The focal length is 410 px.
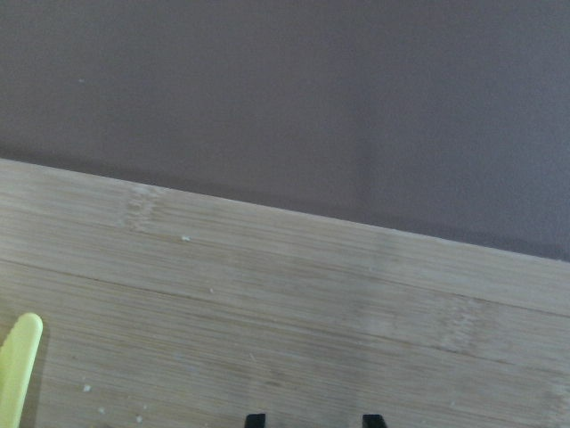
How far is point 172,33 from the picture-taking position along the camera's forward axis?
0.616ft

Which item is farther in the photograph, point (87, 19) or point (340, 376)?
point (87, 19)

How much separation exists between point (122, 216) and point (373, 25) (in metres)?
0.136

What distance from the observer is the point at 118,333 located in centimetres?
17.2

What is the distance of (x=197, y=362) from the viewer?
0.560ft

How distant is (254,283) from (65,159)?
0.105 meters

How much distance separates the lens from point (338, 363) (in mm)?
168

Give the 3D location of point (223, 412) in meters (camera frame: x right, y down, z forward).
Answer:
(-0.026, 0.080, 0.170)

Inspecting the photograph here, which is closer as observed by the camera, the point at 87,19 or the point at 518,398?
the point at 518,398

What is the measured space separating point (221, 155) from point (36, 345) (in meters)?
0.111

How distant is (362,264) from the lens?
0.550 feet

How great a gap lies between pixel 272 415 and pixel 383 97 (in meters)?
0.142

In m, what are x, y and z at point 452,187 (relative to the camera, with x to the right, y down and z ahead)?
(0.073, -0.013, 0.180)

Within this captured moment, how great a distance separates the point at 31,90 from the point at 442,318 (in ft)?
0.681

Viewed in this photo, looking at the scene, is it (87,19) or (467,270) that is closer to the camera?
(467,270)

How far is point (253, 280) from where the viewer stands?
0.556ft

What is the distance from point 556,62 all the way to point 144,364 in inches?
8.54

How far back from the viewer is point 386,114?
0.182 metres

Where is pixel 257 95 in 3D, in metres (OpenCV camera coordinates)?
(-0.012, -0.054, 0.185)

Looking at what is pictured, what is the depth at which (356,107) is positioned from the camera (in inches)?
7.20

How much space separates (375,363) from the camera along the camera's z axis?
0.547 ft
